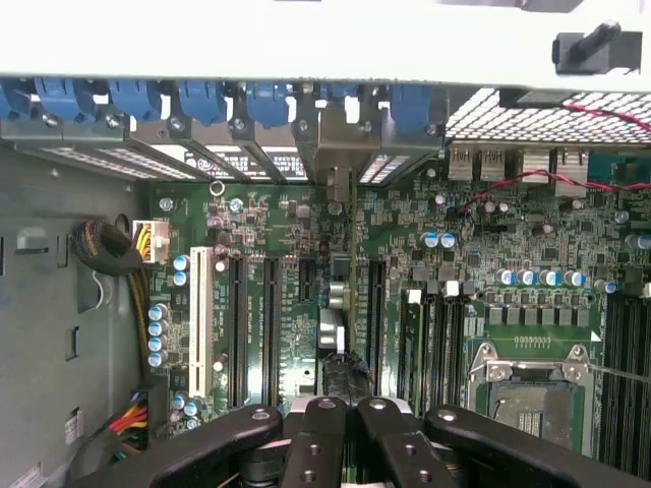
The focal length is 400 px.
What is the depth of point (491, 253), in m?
0.237
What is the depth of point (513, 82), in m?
0.087
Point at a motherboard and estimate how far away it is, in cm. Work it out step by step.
Position in the image: (473, 305)
Endpoints: (151, 290), (611, 314)
Span in pixels = sqrt((611 - 151)**2 + (314 - 290)**2) = 461 px
Physical span ~ 27.6 cm
Depth = focal length * physical span / span in pixels = 400 * 27.6 / 461 = 23.9 cm
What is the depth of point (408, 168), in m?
0.174
